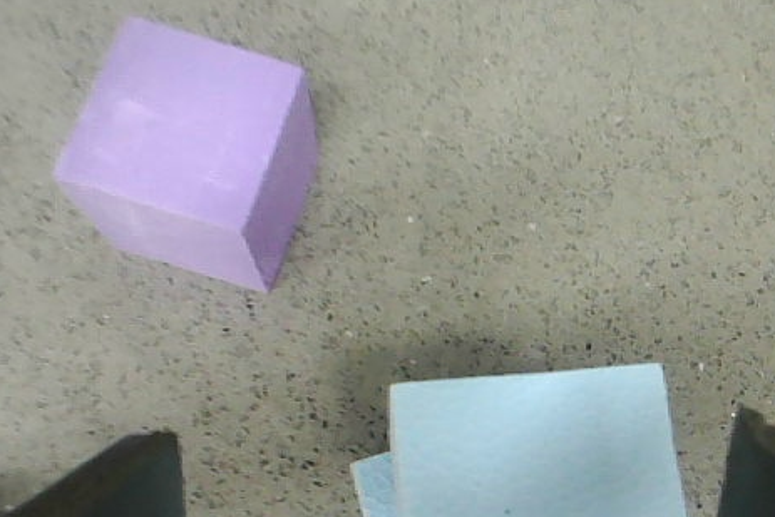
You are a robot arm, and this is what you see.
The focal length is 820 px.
- Judging by the image, how wide do you think the purple cube @ [188, 161] is?
- It's about 3.1 inches across.
- What's the distance to the purple cube @ [188, 161] from the camera position?
- Depth: 9.9 inches.
